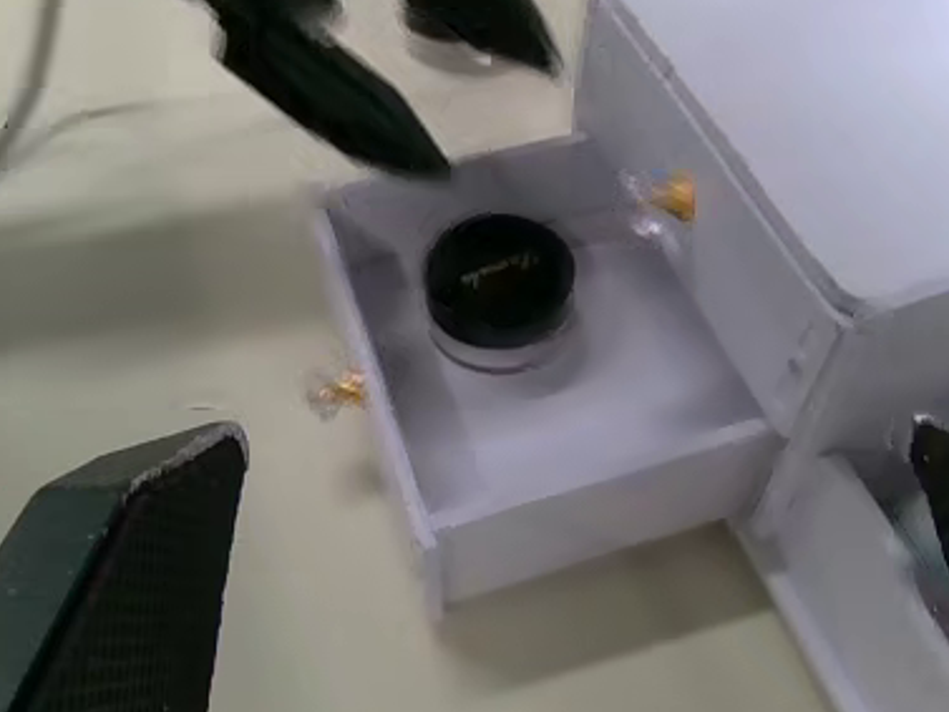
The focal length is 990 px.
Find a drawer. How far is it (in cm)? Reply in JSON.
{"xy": [567, 426], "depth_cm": 34.5}
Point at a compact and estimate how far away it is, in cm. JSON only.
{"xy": [499, 275], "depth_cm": 33.3}
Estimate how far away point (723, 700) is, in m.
0.294
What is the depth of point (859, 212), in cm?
25.1
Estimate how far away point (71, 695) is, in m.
0.062
